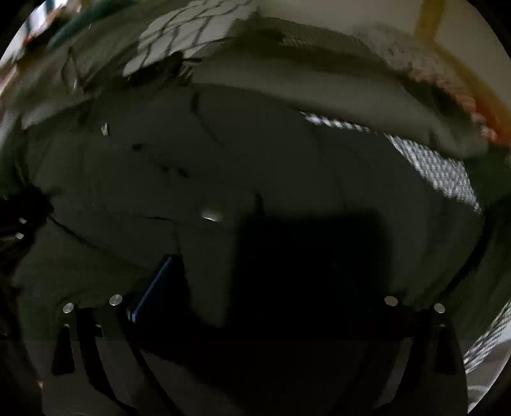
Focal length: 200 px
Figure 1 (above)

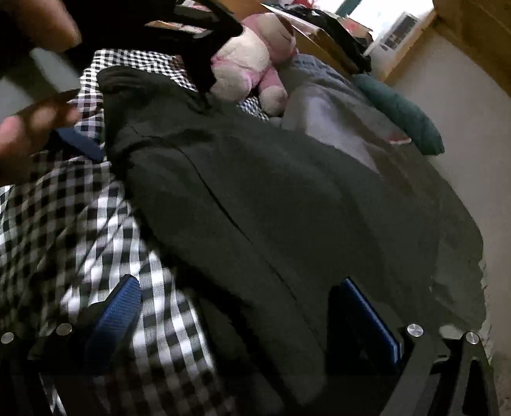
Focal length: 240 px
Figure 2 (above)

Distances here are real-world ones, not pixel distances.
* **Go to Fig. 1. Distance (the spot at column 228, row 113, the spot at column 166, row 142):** 73 millimetres
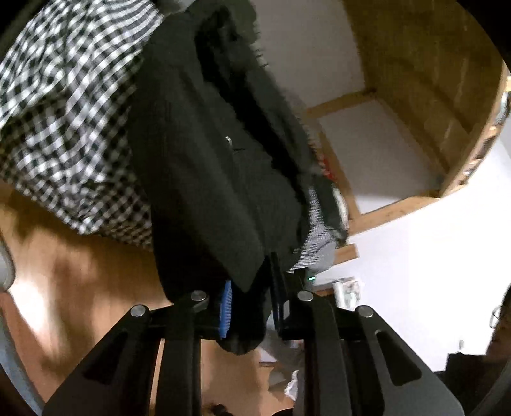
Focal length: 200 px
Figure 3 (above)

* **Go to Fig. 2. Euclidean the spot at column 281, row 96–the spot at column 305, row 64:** 202 millimetres
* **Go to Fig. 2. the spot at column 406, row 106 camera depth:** 653 millimetres
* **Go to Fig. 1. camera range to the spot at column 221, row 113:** 194 millimetres
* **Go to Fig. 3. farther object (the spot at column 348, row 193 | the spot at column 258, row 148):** the spot at column 348, row 193
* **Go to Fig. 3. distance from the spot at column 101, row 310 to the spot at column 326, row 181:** 1084 millimetres
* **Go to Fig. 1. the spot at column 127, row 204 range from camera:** 164 millimetres
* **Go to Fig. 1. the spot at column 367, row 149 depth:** 192 millimetres
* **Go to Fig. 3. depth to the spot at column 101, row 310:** 343 millimetres
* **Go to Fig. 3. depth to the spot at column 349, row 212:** 1171 millimetres
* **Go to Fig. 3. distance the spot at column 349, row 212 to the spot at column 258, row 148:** 1108 millimetres
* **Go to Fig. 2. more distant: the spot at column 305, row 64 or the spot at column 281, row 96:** the spot at column 305, row 64
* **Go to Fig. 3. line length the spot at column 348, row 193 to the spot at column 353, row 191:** 39 millimetres
